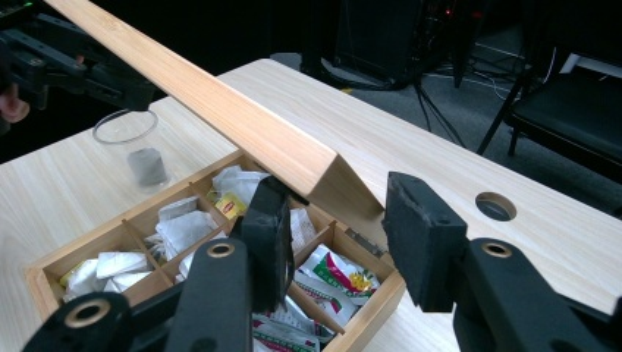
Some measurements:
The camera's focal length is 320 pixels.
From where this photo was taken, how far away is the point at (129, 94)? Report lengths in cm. 23.3
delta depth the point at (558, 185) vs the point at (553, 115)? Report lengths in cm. 39.9
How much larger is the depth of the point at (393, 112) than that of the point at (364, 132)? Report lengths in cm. 117.3
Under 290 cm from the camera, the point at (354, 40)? yes
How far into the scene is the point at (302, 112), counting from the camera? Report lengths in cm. 56.0
